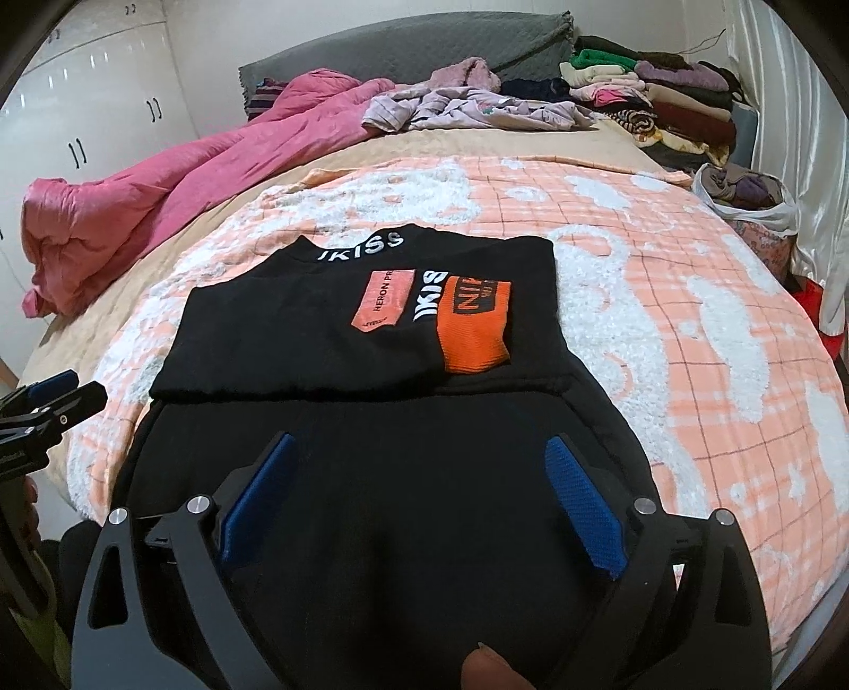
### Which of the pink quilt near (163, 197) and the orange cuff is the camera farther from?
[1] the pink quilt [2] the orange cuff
1

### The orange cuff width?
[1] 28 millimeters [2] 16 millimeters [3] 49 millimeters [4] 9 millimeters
3

